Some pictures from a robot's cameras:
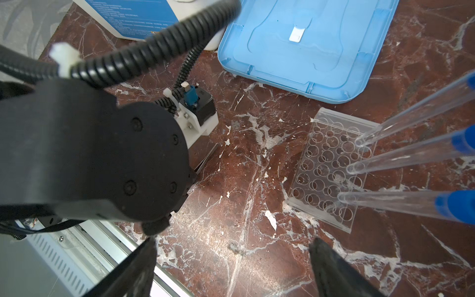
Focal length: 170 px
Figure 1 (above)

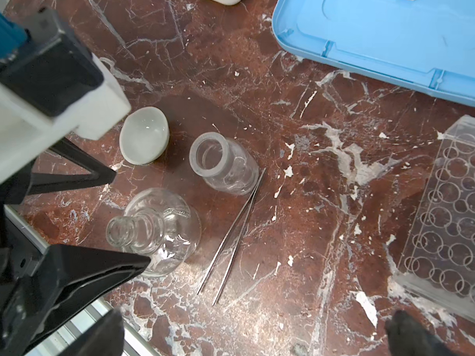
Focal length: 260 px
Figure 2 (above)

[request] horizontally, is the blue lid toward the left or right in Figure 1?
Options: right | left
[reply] right
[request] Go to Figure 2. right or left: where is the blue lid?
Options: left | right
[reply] right
